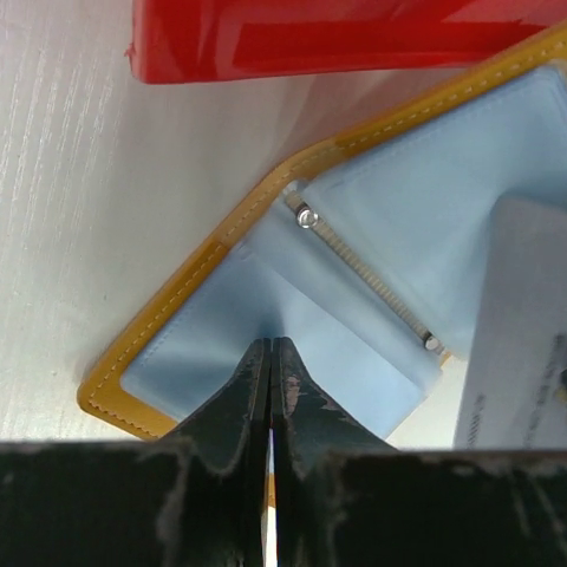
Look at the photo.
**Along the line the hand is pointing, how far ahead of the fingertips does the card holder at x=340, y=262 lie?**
About 1.5 cm.

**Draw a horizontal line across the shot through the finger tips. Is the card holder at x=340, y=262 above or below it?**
Above.

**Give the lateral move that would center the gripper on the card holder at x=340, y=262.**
Right by 2.0 cm.

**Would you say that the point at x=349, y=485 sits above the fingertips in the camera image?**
No.

